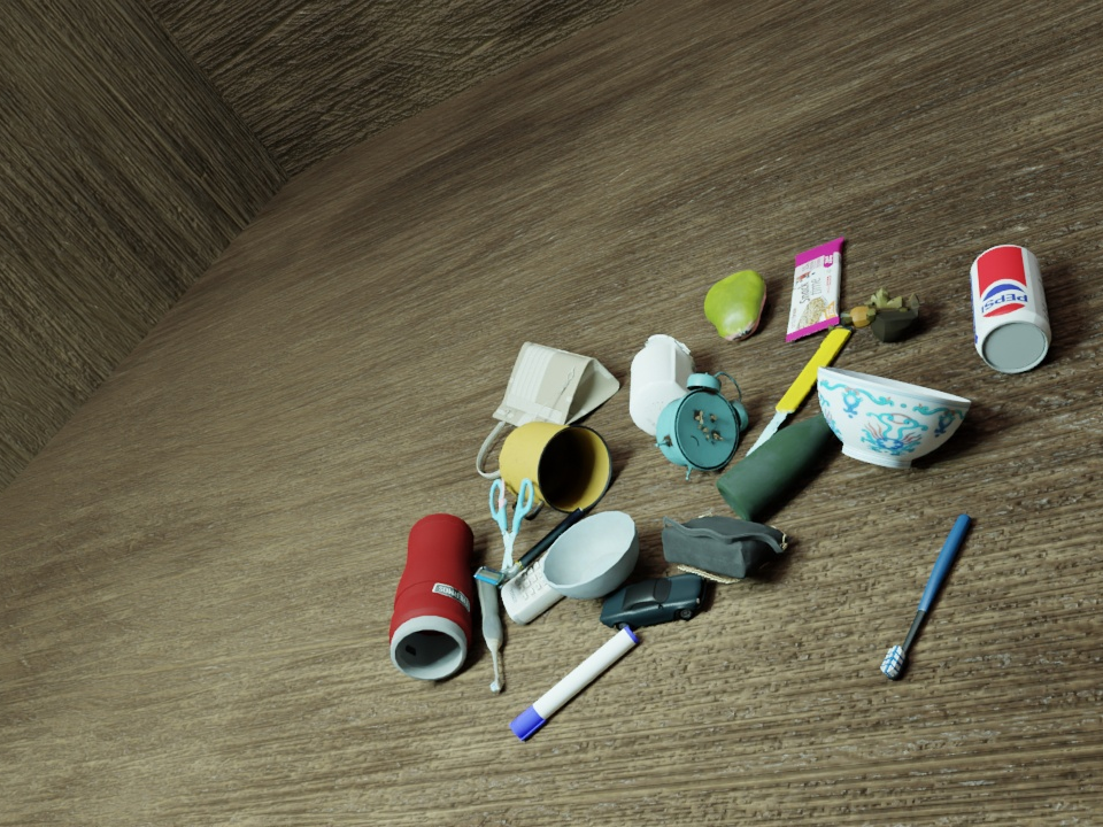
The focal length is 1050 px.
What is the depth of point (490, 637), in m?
1.11
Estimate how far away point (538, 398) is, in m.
1.38
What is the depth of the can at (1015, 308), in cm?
104.5
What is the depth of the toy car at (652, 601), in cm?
101.7
